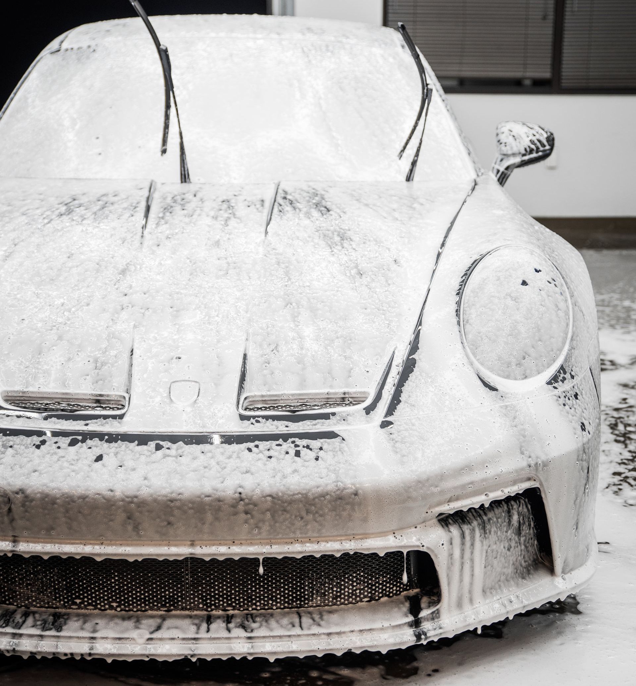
Query: For my lab report, what is the width of the black wiper arm at (422, 101)?
a: 5 centimetres
b: 24 centimetres
c: 11 centimetres
d: 3 centimetres
Result: d
Query: depth check: the side mirror at (520, 147) vs the black mesh grille at (64, 405), which is farther
a: the side mirror
b: the black mesh grille
Result: a
Query: Do you know how wide the side mirror at (520, 147) is?
a: 20 centimetres
b: 11 centimetres
c: 35 centimetres
Result: a
Query: Check the length of the hood vent slot at (302, 402).
a: 12 centimetres
b: 25 centimetres
Result: b
Query: Tell me the width of the headlight lens in the real world.
a: 52 centimetres
b: 24 centimetres
c: 115 centimetres
d: 253 centimetres
Result: b
